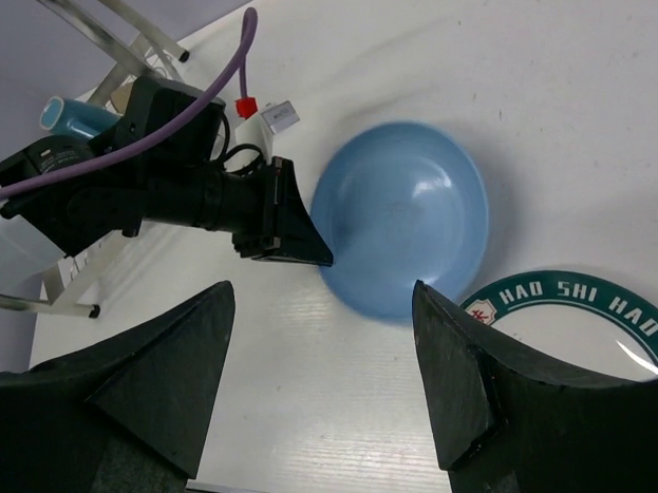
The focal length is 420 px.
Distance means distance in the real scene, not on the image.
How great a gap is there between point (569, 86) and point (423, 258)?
0.703ft

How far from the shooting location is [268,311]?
505mm

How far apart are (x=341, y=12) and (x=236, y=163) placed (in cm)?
31.3

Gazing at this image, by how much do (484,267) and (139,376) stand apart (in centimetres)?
35.7

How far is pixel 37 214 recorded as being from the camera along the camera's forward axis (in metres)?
0.275

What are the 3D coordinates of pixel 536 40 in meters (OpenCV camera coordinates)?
(0.210, -0.209, 0.411)

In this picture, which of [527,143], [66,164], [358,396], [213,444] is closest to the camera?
[66,164]

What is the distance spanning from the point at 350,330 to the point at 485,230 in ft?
0.572

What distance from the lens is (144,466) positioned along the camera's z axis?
8.3 cm

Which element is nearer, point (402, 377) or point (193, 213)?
point (193, 213)

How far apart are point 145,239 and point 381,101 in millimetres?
424

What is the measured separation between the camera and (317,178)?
0.512 metres

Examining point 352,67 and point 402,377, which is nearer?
point 402,377

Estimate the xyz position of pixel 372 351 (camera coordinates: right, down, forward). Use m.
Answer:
(0.045, 0.107, 0.427)

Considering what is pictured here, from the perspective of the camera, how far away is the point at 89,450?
2.60 inches

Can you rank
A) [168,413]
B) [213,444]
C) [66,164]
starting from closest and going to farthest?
[168,413] < [66,164] < [213,444]

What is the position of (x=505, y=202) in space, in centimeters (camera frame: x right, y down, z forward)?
(16.8, -4.2, 39.1)

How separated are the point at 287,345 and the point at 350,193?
18.9 cm

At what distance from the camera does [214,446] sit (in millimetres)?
502

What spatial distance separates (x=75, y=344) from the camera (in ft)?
2.269

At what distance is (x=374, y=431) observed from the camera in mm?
408

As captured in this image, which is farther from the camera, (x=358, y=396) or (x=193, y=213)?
(x=358, y=396)

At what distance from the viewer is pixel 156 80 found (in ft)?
1.015
